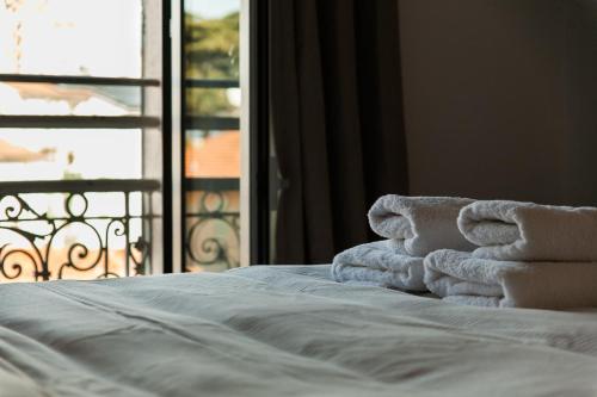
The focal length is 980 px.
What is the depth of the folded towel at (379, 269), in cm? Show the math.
Endpoints: (334, 257), (423, 270)
Actual size: about 17.6 cm
Size in pixels = sqrt((423 - 334)^2 + (270 - 257)^2) = 90 px
Depth = focal length * actual size / size in pixels = 980 * 17.6 / 90 = 191.6 cm
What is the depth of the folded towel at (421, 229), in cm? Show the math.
Endpoints: (367, 214), (474, 247)
Actual size: about 20.8 cm
Size in pixels = sqrt((474 - 367)^2 + (247 - 214)^2) = 112 px
Depth = focal length * actual size / size in pixels = 980 * 20.8 / 112 = 182.0 cm
